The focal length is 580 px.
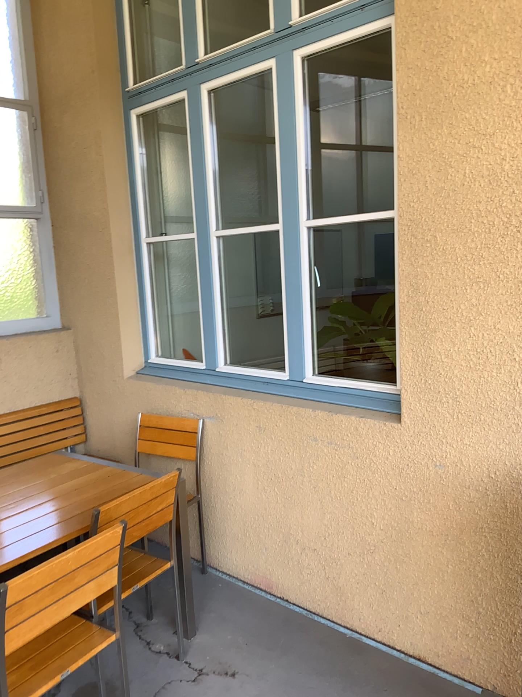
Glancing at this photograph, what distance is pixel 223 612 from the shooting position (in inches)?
109

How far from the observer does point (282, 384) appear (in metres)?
2.82

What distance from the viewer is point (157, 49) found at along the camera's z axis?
330 centimetres

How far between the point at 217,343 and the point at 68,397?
131cm

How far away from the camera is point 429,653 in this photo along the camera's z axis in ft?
7.70

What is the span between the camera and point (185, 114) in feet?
10.3

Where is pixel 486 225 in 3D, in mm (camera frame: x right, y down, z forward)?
(765, -387, 1957)

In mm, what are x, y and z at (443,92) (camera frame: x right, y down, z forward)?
(633, -856, 2002)

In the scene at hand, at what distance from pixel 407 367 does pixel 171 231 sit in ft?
7.40

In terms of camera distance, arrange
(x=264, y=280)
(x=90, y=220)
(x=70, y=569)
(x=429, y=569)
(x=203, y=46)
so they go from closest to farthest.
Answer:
(x=70, y=569)
(x=429, y=569)
(x=203, y=46)
(x=90, y=220)
(x=264, y=280)

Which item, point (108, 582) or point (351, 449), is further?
point (351, 449)

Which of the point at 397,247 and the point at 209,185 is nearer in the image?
the point at 397,247

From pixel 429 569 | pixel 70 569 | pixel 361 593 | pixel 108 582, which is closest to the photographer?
pixel 70 569

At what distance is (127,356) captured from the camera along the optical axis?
11.8 feet

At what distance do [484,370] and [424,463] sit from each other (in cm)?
46

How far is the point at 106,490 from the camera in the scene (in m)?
2.42

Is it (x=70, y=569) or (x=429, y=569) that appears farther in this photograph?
(x=429, y=569)

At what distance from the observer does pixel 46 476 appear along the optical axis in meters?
2.68

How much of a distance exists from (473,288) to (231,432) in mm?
1463

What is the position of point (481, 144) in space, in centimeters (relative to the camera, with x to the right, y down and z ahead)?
(74, -65, 193)

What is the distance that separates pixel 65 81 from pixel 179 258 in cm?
129

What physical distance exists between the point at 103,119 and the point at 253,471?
7.17 feet

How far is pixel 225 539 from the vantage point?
10.3 feet
